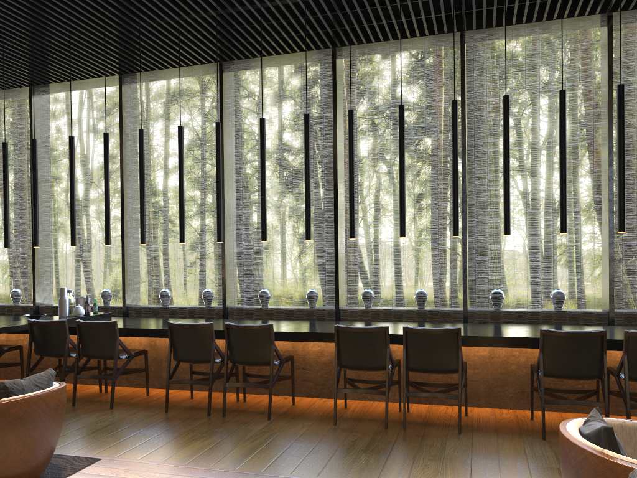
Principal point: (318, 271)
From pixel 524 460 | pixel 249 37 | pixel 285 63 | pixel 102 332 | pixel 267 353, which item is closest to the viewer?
pixel 524 460

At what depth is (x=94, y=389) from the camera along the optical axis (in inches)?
236

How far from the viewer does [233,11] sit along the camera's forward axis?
18.5 feet

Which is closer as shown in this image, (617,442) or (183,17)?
(617,442)

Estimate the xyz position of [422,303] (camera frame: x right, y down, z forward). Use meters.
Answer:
(1.22, 0.37, 6.50)

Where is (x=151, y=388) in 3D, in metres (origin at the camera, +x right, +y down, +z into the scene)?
(-1.83, 1.27, 6.03)

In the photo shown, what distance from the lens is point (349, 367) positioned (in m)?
4.66

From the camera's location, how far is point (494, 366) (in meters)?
5.02

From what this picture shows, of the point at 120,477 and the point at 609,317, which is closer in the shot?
the point at 120,477

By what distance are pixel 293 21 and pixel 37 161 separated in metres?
3.38

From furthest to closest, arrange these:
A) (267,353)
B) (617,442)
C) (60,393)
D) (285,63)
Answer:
(285,63)
(267,353)
(60,393)
(617,442)

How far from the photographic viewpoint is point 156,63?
7054 mm

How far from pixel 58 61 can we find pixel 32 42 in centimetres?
55

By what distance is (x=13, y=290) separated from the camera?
8.17m

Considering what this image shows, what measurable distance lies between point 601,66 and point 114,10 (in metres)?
5.11

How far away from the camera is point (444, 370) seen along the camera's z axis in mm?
4434

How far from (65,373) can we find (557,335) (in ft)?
14.7

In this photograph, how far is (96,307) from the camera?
6.72 metres

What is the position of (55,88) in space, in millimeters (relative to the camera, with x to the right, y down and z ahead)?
(-3742, -2604, 7841)

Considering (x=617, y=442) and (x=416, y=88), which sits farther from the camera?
(x=416, y=88)

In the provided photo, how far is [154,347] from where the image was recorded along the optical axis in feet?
19.7

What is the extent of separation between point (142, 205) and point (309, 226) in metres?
1.94

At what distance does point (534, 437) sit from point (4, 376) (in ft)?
19.4
